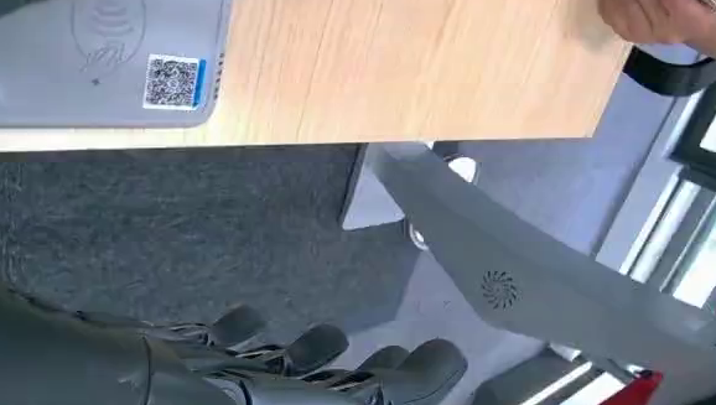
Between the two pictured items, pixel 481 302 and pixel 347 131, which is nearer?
pixel 347 131

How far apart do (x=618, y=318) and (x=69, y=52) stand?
113.2 centimetres

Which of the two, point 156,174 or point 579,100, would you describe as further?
point 156,174

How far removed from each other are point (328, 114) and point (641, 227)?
3.35 meters

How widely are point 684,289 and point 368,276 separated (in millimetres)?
2742

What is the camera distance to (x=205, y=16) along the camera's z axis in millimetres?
209

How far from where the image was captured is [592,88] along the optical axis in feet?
1.76

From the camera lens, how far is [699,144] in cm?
320.6

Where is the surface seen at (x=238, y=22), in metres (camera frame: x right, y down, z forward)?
(-0.058, -0.086, 0.253)

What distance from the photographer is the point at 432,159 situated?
1561 millimetres

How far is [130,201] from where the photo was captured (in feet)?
3.65

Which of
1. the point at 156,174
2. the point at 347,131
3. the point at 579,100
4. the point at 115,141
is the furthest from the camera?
the point at 156,174

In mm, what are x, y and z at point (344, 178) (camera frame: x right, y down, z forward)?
(-41, -66, 1520)

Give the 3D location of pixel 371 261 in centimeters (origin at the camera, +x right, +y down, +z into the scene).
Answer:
(3.9, 20.0, 181.2)

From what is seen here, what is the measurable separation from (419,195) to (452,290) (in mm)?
1018

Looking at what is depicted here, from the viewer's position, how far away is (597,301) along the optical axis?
3.659ft

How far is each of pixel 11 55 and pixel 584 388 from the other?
384.4cm

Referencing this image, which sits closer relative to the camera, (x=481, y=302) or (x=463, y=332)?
(x=481, y=302)

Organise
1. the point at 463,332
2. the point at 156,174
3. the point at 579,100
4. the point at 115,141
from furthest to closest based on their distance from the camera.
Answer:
the point at 463,332
the point at 156,174
the point at 579,100
the point at 115,141

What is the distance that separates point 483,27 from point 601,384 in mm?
3736

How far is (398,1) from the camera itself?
315 mm

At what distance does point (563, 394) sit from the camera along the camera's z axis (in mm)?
3386

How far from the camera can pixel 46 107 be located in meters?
0.18
